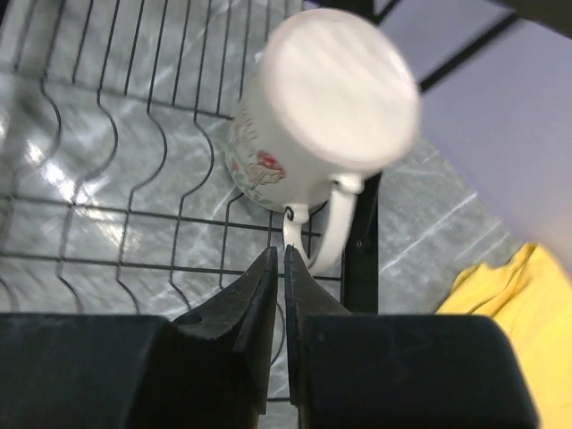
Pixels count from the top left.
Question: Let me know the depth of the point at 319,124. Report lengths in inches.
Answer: 7.3

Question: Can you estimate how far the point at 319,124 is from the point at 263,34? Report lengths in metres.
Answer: 0.210

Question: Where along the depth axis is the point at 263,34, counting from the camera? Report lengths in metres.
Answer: 0.345

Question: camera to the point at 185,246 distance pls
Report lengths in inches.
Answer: 10.9

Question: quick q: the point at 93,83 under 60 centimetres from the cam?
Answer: yes

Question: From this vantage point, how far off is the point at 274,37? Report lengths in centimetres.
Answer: 19.2

